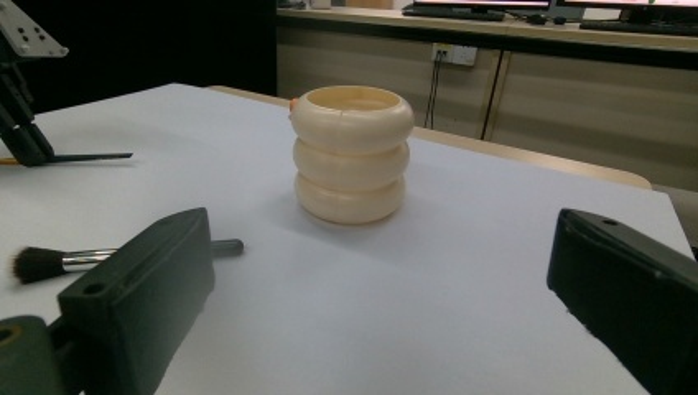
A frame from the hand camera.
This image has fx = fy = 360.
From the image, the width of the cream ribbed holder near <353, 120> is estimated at 10 cm.
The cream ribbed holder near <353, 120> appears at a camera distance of 26 cm.
